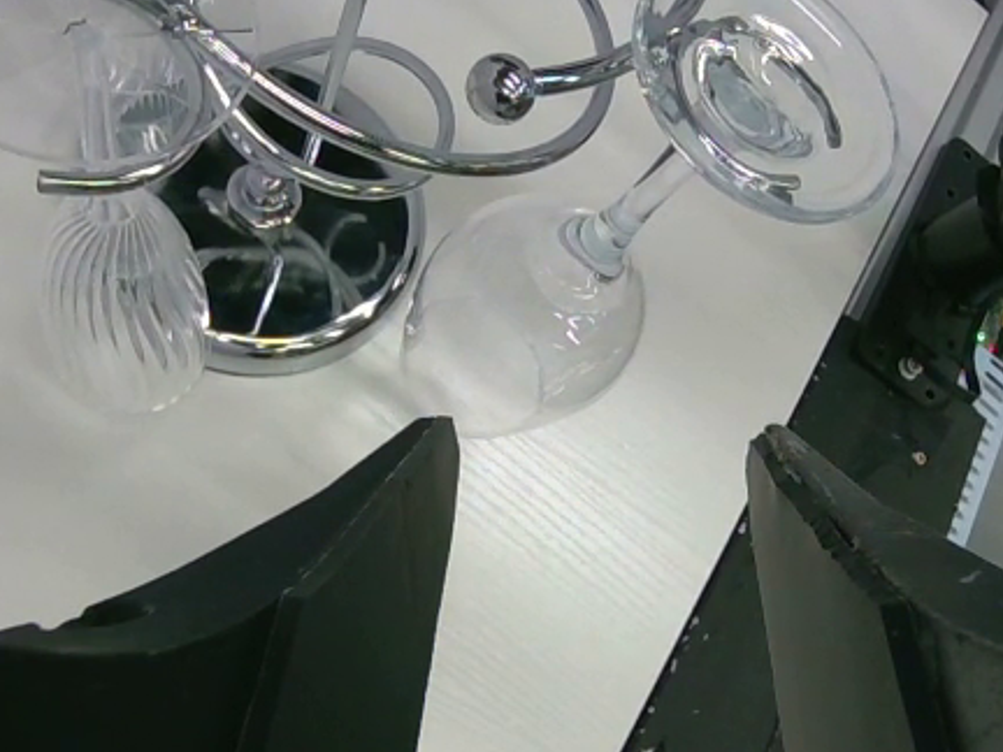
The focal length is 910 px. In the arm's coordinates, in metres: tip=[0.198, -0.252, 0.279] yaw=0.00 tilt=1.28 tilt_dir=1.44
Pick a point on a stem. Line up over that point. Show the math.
Stem: pixel (597, 237)
Spot straight below the gripper: (351, 597)
Offset right in the image: about 0.035 m
Offset up in the image: about 0.087 m
Image right, in the arm's axes = (cos(yaw), sin(yaw)) = (cos(0.00), sin(0.00)) = (1.000, 0.000)
Image up, in the arm's axes = (-sin(yaw), cos(yaw)) = (0.000, 1.000)
Move = offset right * image right + offset up * image up = 0.035 * (1.000, 0.000) + 0.087 * (0.000, 1.000) = (0.035, 0.087) m
New position = tip + move = (0.198, -0.252) + (0.035, 0.087) = (0.233, -0.165) m
Length of the move = sqrt(0.035^2 + 0.087^2) = 0.094 m
Lined up before the move (within 0.02 m)? 0.094 >= 0.02, so no
